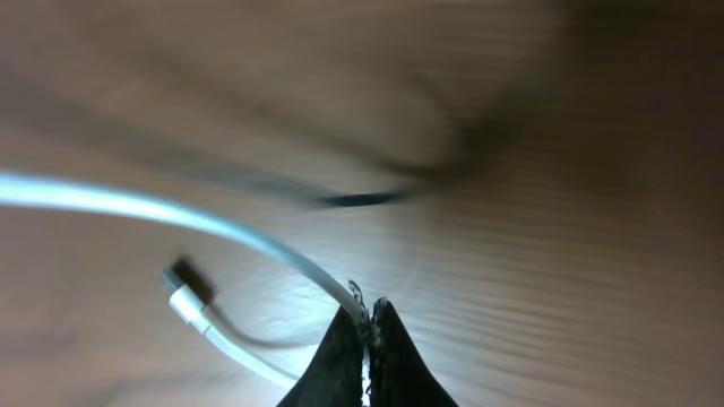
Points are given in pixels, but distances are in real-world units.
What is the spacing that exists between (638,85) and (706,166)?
3.8 centimetres

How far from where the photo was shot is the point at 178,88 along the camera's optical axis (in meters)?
0.17

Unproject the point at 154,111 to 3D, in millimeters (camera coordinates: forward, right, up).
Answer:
(172, -96, 43)

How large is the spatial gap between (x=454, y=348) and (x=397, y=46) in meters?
0.13

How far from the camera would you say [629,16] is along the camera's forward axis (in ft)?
0.44

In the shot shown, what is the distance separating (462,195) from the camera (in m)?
0.15

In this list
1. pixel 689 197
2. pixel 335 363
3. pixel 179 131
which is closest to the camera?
pixel 335 363

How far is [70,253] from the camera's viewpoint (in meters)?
0.19

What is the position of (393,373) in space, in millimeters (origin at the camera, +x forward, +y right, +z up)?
(63, 6, -30)

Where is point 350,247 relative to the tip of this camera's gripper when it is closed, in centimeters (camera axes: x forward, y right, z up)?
(6.4, -0.3, 1.5)

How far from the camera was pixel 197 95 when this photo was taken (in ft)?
0.55

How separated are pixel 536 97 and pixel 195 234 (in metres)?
0.16

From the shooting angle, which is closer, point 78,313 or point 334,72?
point 334,72

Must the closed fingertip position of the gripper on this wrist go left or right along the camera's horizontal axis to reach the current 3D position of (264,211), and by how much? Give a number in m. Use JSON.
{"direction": "left", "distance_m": 0.042}

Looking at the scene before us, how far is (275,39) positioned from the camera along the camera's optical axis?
15.9cm

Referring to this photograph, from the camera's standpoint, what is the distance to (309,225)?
0.532 feet

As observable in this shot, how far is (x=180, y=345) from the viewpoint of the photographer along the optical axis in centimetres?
17.9

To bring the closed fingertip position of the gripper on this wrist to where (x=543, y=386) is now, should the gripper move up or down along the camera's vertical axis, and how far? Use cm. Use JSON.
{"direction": "down", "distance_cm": 4.0}

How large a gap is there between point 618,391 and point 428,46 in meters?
0.16

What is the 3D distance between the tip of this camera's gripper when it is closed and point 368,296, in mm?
65

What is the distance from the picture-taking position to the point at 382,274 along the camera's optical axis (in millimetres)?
157

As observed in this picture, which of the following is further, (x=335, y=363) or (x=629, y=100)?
(x=629, y=100)

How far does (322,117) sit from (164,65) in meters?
0.08

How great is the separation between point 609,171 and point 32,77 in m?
0.27

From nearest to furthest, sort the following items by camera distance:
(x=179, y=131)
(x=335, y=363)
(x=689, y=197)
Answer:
(x=335, y=363) → (x=689, y=197) → (x=179, y=131)

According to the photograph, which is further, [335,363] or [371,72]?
[371,72]

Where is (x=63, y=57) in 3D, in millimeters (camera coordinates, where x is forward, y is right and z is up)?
(179, -145, 71)
